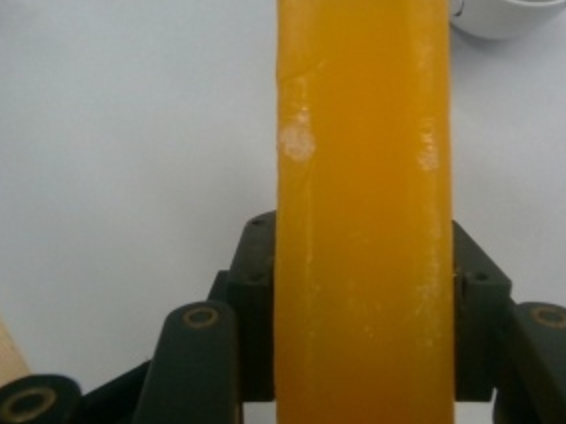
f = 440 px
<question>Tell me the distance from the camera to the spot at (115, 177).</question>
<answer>226 mm</answer>
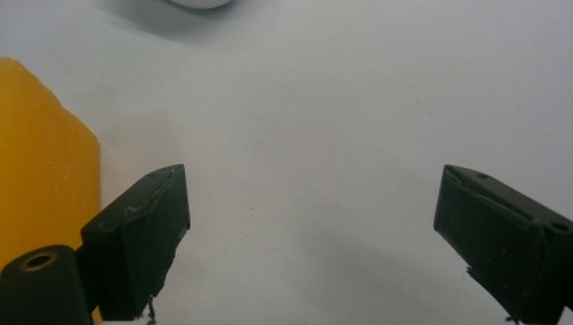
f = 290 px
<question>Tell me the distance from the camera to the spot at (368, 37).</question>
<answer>219 mm</answer>
